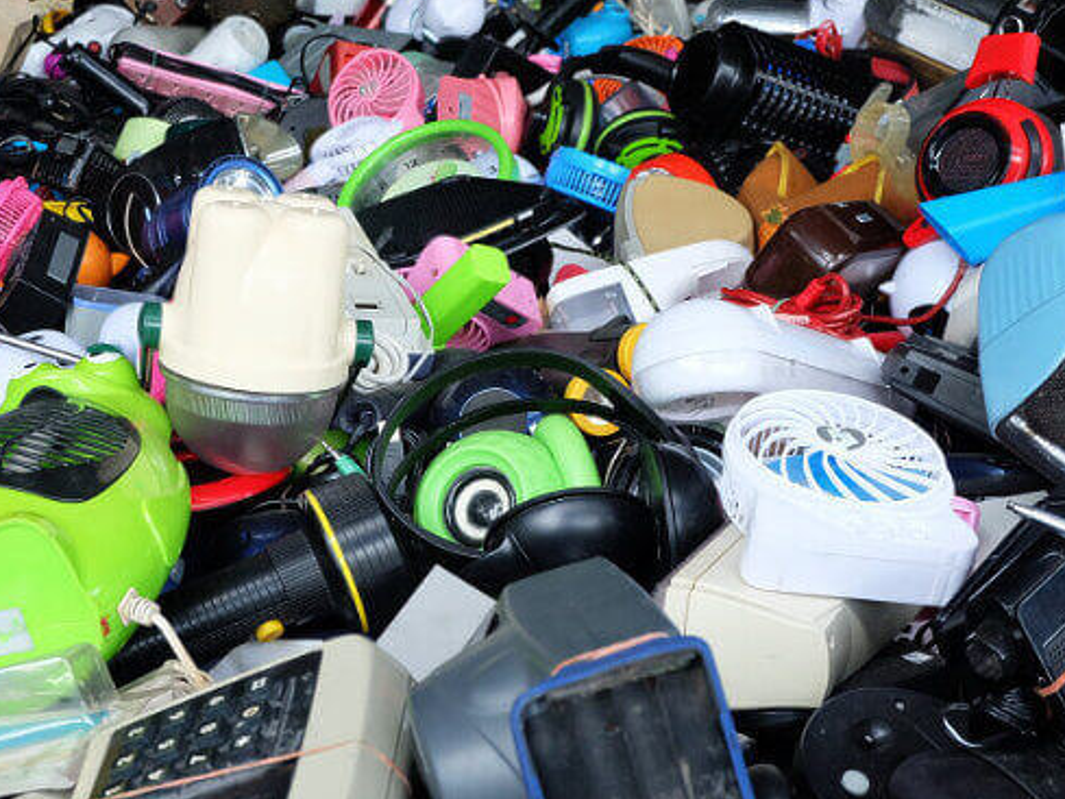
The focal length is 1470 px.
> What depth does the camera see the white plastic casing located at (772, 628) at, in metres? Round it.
0.62 m
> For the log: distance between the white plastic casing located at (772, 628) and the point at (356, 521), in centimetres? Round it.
19 cm
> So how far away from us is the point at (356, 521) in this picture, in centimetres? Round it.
68 cm
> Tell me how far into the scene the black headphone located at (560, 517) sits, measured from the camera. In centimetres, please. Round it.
65 cm
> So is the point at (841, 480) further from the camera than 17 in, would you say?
yes
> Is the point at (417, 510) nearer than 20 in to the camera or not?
no
